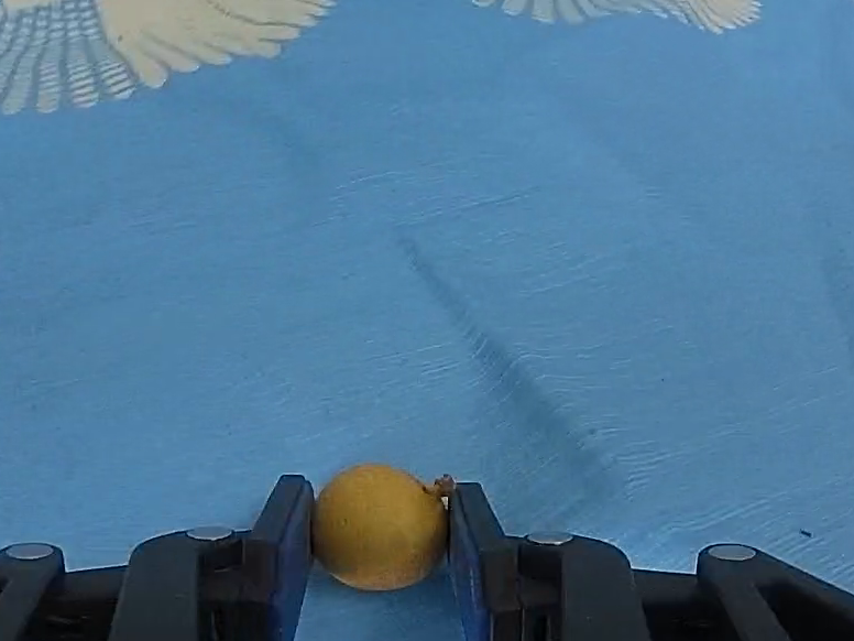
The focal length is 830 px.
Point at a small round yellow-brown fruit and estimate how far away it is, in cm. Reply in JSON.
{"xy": [381, 520], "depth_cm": 12.5}
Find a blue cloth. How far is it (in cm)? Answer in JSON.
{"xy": [833, 286], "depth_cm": 22.1}
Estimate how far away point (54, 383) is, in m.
0.178
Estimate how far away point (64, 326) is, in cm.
19.2
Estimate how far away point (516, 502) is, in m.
0.158
